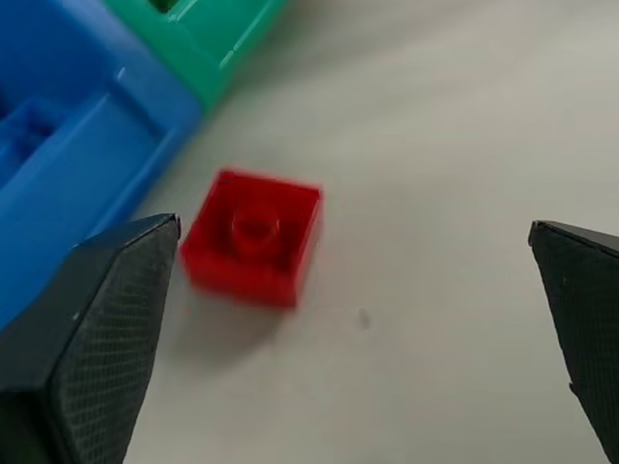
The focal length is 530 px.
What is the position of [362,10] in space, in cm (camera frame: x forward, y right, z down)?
(24.3, 2.5, -10.5)

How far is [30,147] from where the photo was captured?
0.166 m

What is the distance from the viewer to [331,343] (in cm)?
15.4

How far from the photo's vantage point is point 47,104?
173mm

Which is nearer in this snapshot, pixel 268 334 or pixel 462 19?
pixel 268 334

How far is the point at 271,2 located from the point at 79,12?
3.01 inches

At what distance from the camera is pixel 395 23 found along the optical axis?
23.6 cm

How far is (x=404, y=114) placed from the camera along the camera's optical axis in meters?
0.203

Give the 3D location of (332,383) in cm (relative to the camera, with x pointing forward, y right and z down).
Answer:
(14.7, 0.6, 4.2)

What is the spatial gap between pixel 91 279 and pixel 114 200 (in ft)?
0.265

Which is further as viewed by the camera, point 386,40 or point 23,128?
point 386,40

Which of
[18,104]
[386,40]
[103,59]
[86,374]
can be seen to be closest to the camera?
[86,374]

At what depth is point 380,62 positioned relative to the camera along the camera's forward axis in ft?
0.726

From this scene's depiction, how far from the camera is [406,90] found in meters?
0.211

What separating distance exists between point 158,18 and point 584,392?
0.153 m

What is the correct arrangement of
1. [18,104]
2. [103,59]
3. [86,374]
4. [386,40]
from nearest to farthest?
1. [86,374]
2. [103,59]
3. [18,104]
4. [386,40]

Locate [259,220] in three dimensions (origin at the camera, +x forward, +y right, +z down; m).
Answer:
(0.156, -0.015, -0.004)

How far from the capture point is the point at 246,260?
151 millimetres

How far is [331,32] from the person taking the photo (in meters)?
0.234

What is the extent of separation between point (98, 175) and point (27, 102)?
0.056m

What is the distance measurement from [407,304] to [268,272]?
0.044 metres

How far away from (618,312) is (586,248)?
0.013m
